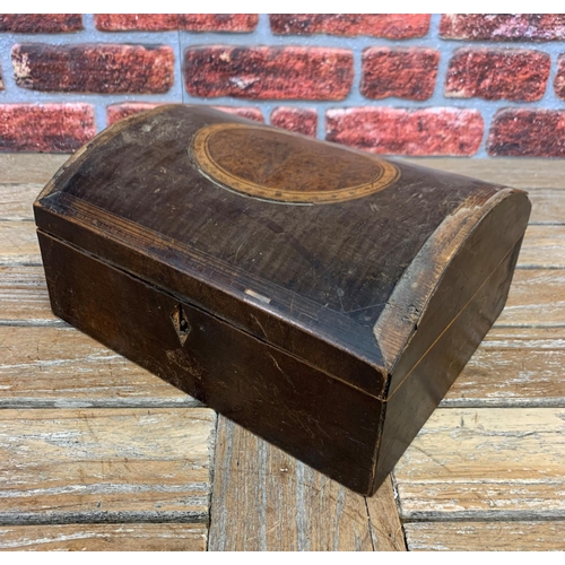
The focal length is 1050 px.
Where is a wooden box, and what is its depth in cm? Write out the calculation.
Position in the image: (281, 275)
Edge pixels: (37, 203), (481, 336)
Apparent span = √((481 − 37)² + (336 − 203)²) = 463 px
Real span ≈ 25.2 cm
Depth = focal length × real span ÷ apparent span = 1050 × 25.2 ÷ 463 = 57.1 cm
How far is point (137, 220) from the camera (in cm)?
58.9
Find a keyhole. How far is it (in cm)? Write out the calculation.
Position in the image: (181, 323)
Edge pixels: (177, 304), (183, 344)
Apparent span = √((183 − 177)² + (344 − 304)²) = 40 px
Real span ≈ 2.2 cm
Depth = focal length × real span ÷ apparent span = 1050 × 2.2 ÷ 40 = 57.8 cm
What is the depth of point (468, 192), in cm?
57.9
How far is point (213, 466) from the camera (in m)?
0.57
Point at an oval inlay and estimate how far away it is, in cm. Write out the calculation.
Position in the image: (286, 166)
Edge pixels: (191, 148), (392, 182)
Apparent span = √((392 − 191)² + (182 − 148)²) = 204 px
Real span ≈ 11.9 cm
Depth = focal length × real span ÷ apparent span = 1050 × 11.9 ÷ 204 = 61.2 cm
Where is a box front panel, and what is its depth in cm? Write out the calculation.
Position in the image: (219, 364)
Edge pixels: (43, 259), (372, 452)
Apparent span = √((372 − 43)² + (452 − 259)²) = 381 px
Real span ≈ 20.9 cm
Depth = focal length × real span ÷ apparent span = 1050 × 20.9 ÷ 381 = 57.6 cm
